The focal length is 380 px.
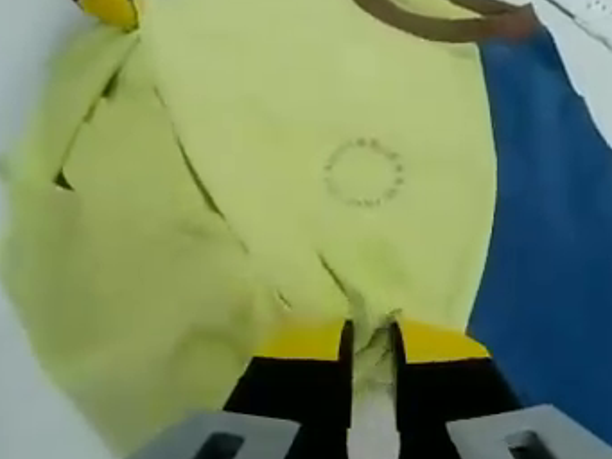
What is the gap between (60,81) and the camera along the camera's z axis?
0.724 feet

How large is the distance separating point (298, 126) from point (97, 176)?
11.5cm

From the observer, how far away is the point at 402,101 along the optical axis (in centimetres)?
17.0

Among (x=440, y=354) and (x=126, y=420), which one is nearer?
(x=440, y=354)

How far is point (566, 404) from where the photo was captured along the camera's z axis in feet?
0.36

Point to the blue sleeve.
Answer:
(577, 266)

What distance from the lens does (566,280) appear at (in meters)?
0.13

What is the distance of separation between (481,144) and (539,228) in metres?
0.05

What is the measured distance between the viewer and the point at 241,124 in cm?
18.0

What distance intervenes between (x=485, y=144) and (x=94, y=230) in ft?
0.64

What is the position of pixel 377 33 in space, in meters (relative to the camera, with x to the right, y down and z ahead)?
(0.038, -0.110, 0.191)

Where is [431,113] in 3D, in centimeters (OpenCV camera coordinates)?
(5.8, -5.4, 16.5)

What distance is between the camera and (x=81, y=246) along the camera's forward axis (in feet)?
0.56

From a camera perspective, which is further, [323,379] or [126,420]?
[126,420]

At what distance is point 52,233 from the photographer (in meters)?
0.18

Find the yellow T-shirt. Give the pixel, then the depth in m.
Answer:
(341,121), 0.171 m

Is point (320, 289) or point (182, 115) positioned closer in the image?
point (320, 289)

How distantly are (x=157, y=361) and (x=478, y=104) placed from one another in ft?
0.61

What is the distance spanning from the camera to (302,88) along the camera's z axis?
0.18 metres
